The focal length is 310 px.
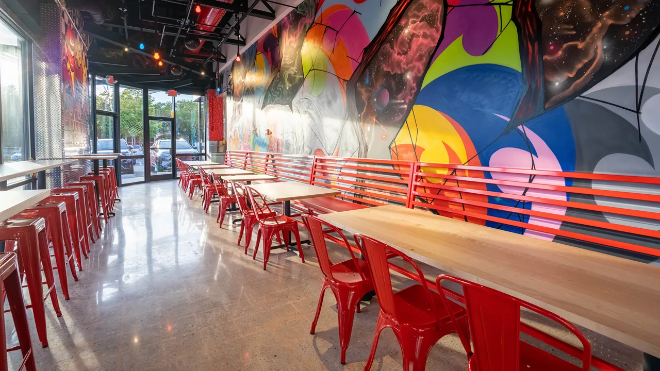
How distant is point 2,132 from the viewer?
13.7 feet

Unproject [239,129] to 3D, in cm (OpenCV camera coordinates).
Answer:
(-307, -190, 1068)

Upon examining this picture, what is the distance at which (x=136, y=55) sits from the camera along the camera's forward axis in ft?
34.7

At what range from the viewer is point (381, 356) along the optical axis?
2168 mm

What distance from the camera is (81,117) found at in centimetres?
732

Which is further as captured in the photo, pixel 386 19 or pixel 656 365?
pixel 386 19

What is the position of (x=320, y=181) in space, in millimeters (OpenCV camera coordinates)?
(-171, -73, 5949)

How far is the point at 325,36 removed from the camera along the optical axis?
5.83 metres

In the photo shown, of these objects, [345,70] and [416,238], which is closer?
[416,238]

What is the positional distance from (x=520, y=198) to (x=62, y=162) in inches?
212

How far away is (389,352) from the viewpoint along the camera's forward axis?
2209 mm

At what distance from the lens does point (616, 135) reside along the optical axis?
2.41m

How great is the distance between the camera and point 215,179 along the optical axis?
604cm

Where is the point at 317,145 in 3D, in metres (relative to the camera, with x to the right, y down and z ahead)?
(-0.25, -0.80, 6.26)

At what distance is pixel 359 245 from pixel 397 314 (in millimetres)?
617

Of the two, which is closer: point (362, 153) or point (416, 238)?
point (416, 238)

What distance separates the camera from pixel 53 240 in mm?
2746

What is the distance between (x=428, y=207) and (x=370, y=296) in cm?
139

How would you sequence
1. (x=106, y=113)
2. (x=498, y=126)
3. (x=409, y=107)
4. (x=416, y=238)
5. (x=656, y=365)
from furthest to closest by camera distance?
(x=106, y=113), (x=409, y=107), (x=498, y=126), (x=416, y=238), (x=656, y=365)

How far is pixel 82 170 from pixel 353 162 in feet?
20.6

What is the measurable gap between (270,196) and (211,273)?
108cm

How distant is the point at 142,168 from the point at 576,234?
12759 millimetres

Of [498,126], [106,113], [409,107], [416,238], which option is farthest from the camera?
[106,113]
